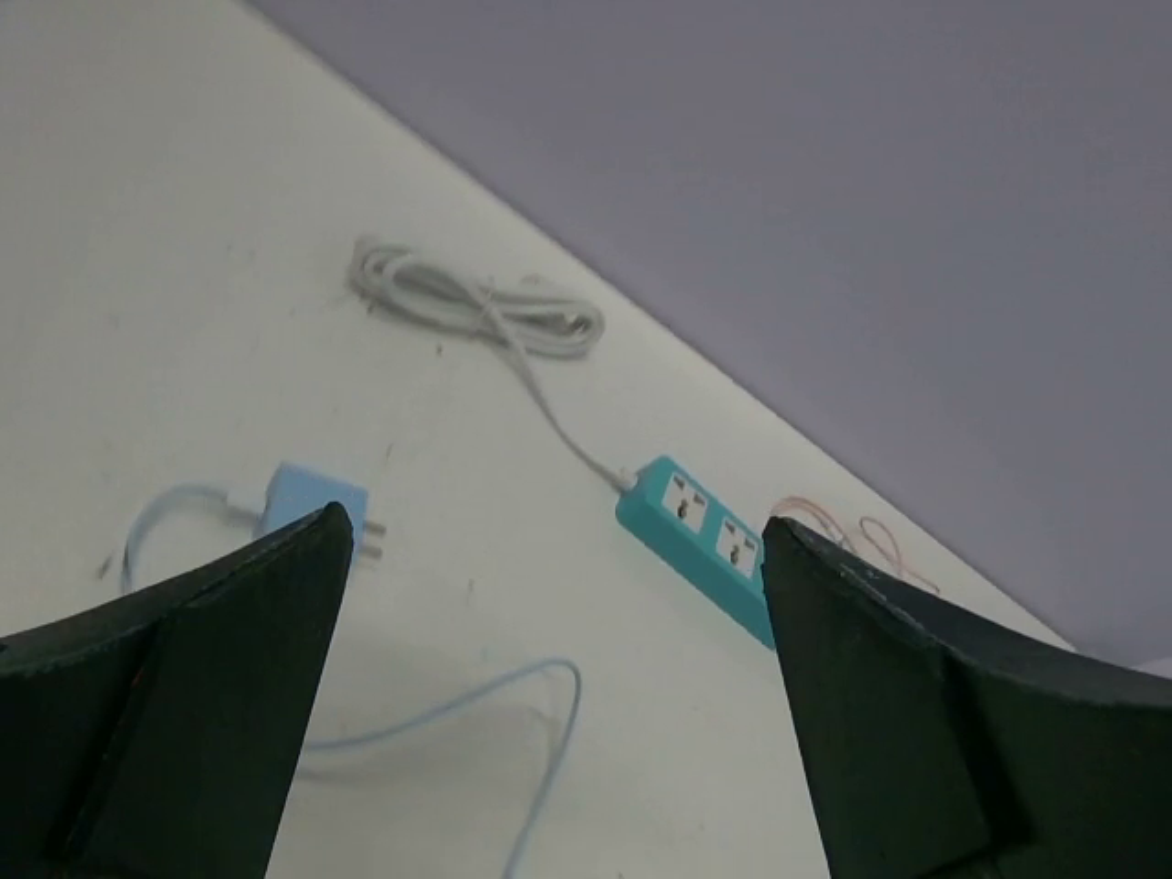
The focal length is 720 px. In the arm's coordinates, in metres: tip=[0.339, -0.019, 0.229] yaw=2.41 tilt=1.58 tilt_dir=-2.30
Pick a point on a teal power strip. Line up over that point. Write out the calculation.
Teal power strip: at (669, 511)
Going straight down, the gripper lands at: (250, 766)
Error right in the image: about 0.199 m
Error up in the image: about 0.183 m
Image right, in the arm's axes = (cos(yaw), sin(yaw)) = (cos(2.41), sin(2.41)) = (-0.744, 0.668)
Image up, in the arm's axes = (-sin(yaw), cos(yaw)) = (-0.668, -0.744)
Move = error right * image right + error up * image up = 0.199 * (-0.744, 0.668) + 0.183 * (-0.668, -0.744) = (-0.270, -0.003) m
New position = tip + move = (0.339, -0.019) + (-0.270, -0.003) = (0.069, -0.022) m
Length of the move = sqrt((-0.270)^2 + (-0.003)^2) = 0.270 m
Lined up already (within 0.02 m)? 0.270 >= 0.02, so no
